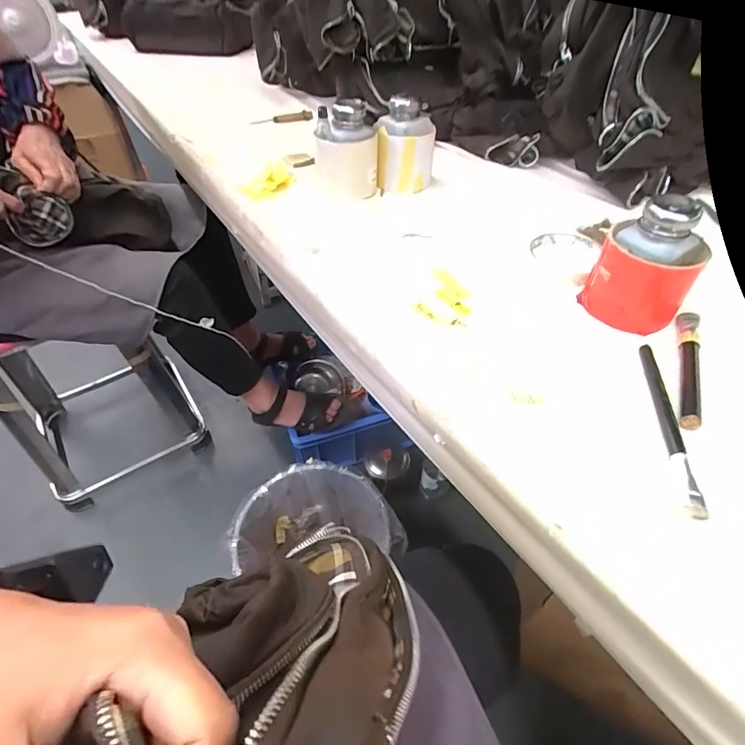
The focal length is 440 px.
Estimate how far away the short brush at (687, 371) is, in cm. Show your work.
Opposite edges: (687, 311), (689, 430)
Actual size parallel to the image plane ≈ 9.6 cm
Size in the image = √((689 − 687)² + (430 − 311)²) = 119 px
Distance = focal length × actual size / size in the image = 440 × 9.6 / 119 = 35.5 cm
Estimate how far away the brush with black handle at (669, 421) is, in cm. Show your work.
Opposite edges: (639, 347), (698, 520)
Actual size parallel to the image plane ≈ 13.1 cm
Size in the image = √((698 − 639)² + (520 − 347)²) = 183 px
Distance = focal length × actual size / size in the image = 440 × 13.1 / 183 = 31.5 cm
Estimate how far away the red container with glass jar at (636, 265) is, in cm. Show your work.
Opposite edges: (689, 196), (609, 325)
Actual size parallel to the image plane ≈ 13.3 cm
Size in the image = √((689 − 609)² + (325 − 196)²) = 152 px
Distance = focal length × actual size / size in the image = 440 × 13.3 / 152 = 38.5 cm
